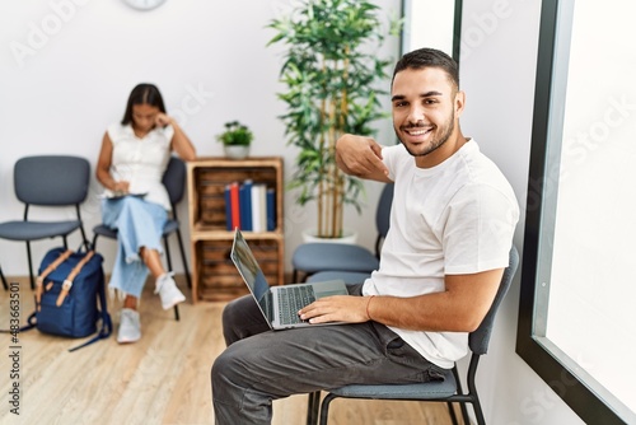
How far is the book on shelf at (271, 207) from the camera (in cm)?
328.9
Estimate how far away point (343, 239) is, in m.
3.136
